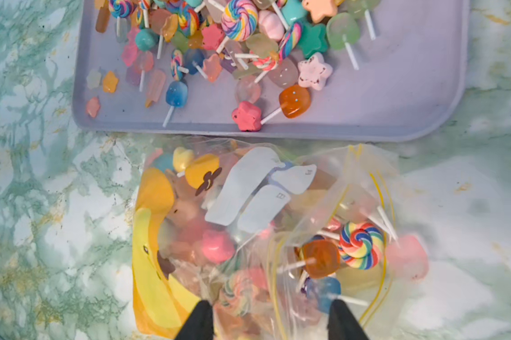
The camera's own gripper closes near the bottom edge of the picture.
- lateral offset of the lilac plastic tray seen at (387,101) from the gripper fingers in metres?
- Right by 0.08 m.
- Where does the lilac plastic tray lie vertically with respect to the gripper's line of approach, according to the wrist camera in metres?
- Up by 0.03 m.
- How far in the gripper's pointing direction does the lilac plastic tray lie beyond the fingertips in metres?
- 0.12 m.
